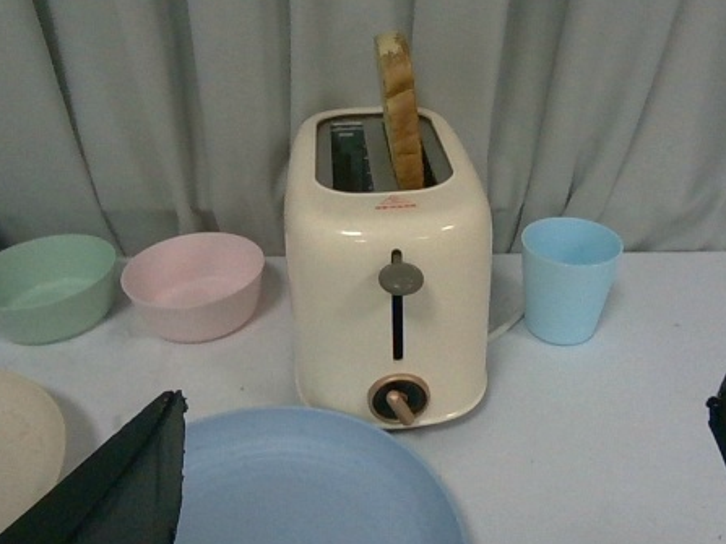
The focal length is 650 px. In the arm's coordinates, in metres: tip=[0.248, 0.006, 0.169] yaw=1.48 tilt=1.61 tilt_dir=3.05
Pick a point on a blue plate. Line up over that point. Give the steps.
Blue plate: at (317, 525)
Going straight down, the gripper lands: below the picture
Offset right in the picture ≈ -0.046 m
Offset up in the picture ≈ 0.179 m
Picture right, in the arm's axes = (cos(yaw), sin(yaw)) = (cos(1.48), sin(1.48)) = (0.091, 0.996)
Picture up, in the arm's axes = (-sin(yaw), cos(yaw)) = (-0.996, 0.091)
Move = offset right × picture right + offset up × picture up = -0.046 × (0.091, 0.996) + 0.179 × (-0.996, 0.091) = (-0.182, -0.030) m
New position = tip + move = (0.248, 0.006) + (-0.182, -0.030) = (0.066, -0.024) m
Length of the move = √((-0.182)² + (-0.030)²) = 0.184 m
Lined up before the move (within 0.02 m)? 0.184 ≥ 0.02, so no
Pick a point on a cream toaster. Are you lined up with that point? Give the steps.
Cream toaster: at (390, 265)
Going straight down, the gripper lands: below the picture
Offset right in the picture ≈ -0.002 m
Offset up in the picture ≈ 0.238 m
Picture right, in the arm's axes = (cos(yaw), sin(yaw)) = (cos(1.48), sin(1.48)) = (0.091, 0.996)
Picture up, in the arm's axes = (-sin(yaw), cos(yaw)) = (-0.996, 0.091)
Move = offset right × picture right + offset up × picture up = -0.002 × (0.091, 0.996) + 0.238 × (-0.996, 0.091) = (-0.237, 0.020) m
New position = tip + move = (0.248, 0.006) + (-0.237, 0.020) = (0.011, 0.026) m
Length of the move = √((-0.237)² + 0.020²) = 0.238 m
Lined up (within 0.02 m)? 0.238 ≥ 0.02, so no
